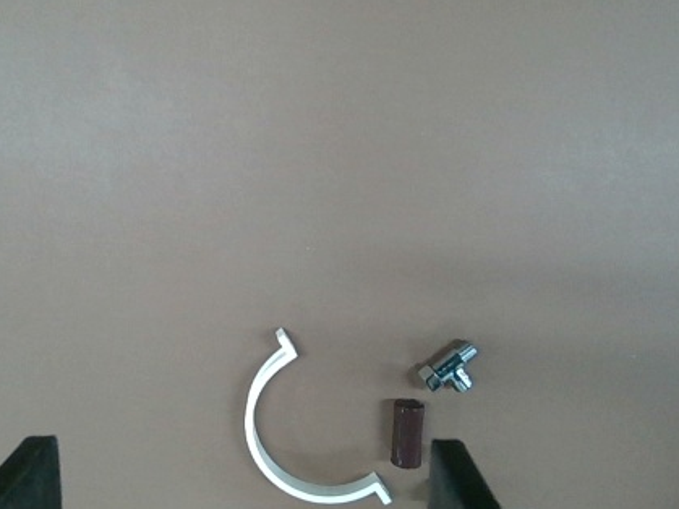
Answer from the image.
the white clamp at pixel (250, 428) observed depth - 23.8 inches.
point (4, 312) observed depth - 23.1 inches.
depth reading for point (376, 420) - 24.9 inches.
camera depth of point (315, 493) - 24.4 inches.
